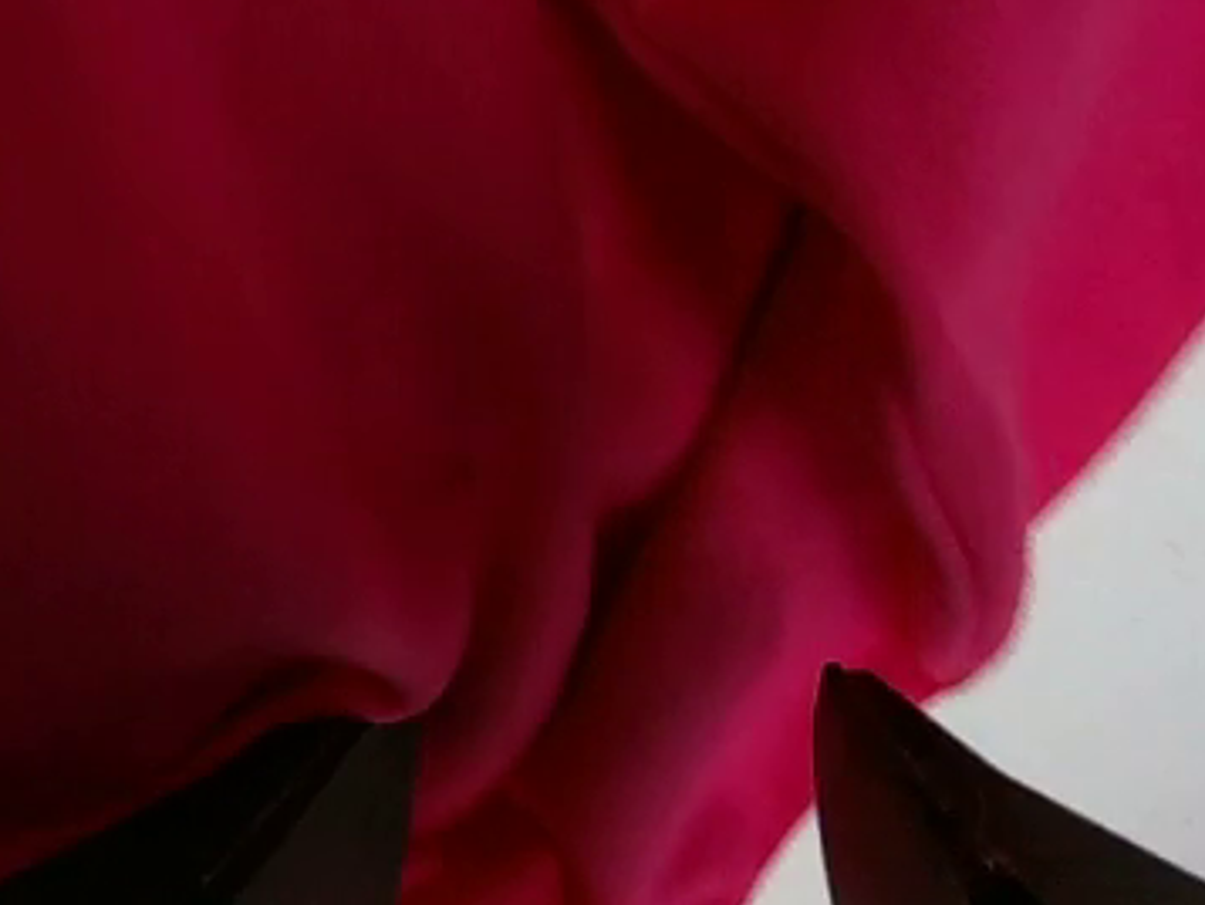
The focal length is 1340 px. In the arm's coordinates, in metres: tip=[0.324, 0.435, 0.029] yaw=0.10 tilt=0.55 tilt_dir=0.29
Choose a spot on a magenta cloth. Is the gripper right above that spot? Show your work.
Magenta cloth: at (217, 204)
Where the gripper would land: (606, 687)
Gap right in the image ≈ -0.027 m
Gap up in the image ≈ 0.067 m
Image right, in the arm's axes = (cos(yaw), sin(yaw)) = (cos(0.10), sin(0.10)) = (0.995, 0.100)
Image up, in the arm's axes = (-sin(yaw), cos(yaw)) = (-0.100, 0.995)
Move = gap right * image right + gap up * image up = -0.027 * (0.995, 0.100) + 0.067 * (-0.100, 0.995) = (-0.034, 0.064) m
New position = tip + move = (0.324, 0.435) + (-0.034, 0.064) = (0.290, 0.499) m
Length of the move = sqrt((-0.034)^2 + 0.064^2) = 0.072 m
Lined up (within 0.02 m)? 0.072 >= 0.02, so no
